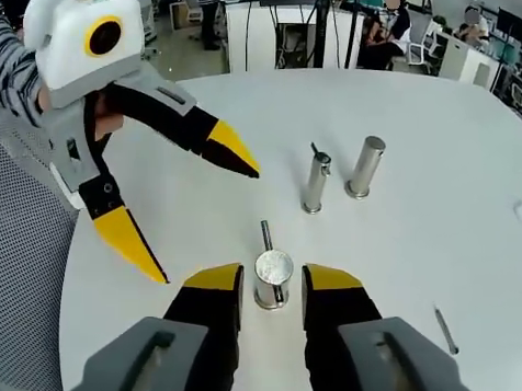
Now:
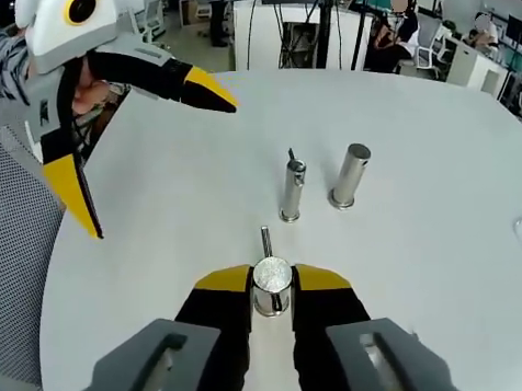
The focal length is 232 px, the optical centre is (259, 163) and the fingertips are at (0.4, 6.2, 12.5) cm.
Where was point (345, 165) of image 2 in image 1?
[362, 156]
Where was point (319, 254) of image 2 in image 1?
[336, 246]
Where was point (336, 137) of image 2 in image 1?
[345, 132]
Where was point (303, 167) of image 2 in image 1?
[328, 158]
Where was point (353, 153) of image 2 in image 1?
[370, 145]
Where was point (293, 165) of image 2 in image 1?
[320, 157]
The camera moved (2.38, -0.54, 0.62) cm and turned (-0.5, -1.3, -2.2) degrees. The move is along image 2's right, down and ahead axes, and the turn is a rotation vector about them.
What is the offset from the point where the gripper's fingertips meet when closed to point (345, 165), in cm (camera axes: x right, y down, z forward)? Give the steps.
In image 1: (362, 156)
Lens distortion: too large to triangulate
Depth by eye: about 18.0 cm
Right of the camera: about 7.0 cm
Down from the camera: about 0.2 cm
Offset = (right, down, depth) - fingertips = (7.0, 0.2, 18.0) - (0.4, 6.2, 12.5) = (6.6, -6.0, 5.5) cm
Between the fingers? no
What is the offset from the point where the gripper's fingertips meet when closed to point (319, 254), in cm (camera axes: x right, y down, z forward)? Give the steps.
In image 1: (336, 246)
Lens distortion: too large to triangulate
Depth by eye: about 17.4 cm
Right of the camera: about 4.9 cm
Down from the camera: about 7.4 cm
Offset = (right, down, depth) - fingertips = (4.9, 7.4, 17.4) - (0.4, 6.2, 12.5) = (4.5, 1.2, 4.9) cm
Between the fingers? no
